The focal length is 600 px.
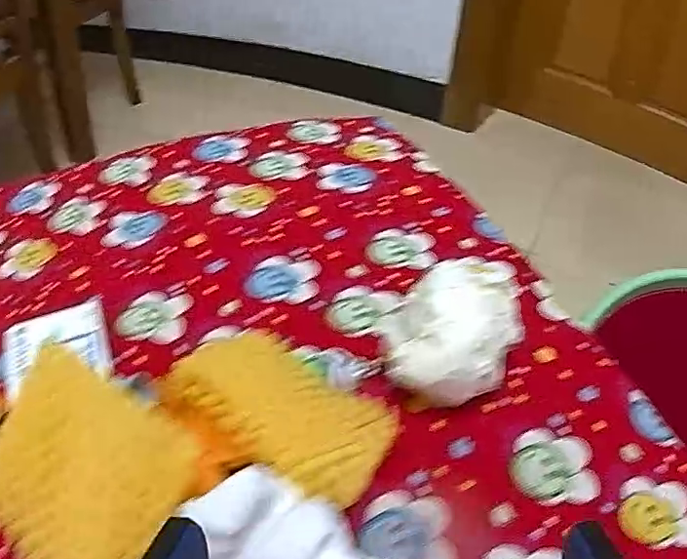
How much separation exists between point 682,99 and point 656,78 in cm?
9.9

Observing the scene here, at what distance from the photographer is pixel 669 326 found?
1.341 feet

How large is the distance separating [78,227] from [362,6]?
153.9 cm

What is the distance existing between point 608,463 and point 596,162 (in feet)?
5.317

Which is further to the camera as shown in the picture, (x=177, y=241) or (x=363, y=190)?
(x=363, y=190)

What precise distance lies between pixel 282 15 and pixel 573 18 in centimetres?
89.5

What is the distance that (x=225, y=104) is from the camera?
5.921 feet

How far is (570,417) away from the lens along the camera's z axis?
0.259m

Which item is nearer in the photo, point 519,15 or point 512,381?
point 512,381

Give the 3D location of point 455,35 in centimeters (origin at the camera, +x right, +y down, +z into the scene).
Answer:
(30.0, -69.6, 157.9)

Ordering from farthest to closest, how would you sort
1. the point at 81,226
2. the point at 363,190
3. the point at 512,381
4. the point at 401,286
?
the point at 363,190 → the point at 81,226 → the point at 401,286 → the point at 512,381

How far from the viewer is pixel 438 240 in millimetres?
360

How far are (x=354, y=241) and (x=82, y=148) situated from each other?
4.577 feet

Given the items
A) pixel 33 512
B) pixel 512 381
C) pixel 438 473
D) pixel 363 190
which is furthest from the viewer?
pixel 363 190

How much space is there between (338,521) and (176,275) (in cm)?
19.3

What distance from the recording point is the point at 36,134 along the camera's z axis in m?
1.273

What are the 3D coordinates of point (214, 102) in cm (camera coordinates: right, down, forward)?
(-40.9, -56.5, 182.1)

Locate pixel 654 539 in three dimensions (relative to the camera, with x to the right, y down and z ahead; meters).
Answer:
(0.131, 0.106, 0.210)

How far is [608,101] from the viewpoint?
5.430 feet

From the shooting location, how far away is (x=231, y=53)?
6.433 ft

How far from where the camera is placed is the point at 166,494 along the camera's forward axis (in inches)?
7.14

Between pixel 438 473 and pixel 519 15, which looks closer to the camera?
pixel 438 473

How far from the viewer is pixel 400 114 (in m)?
1.787
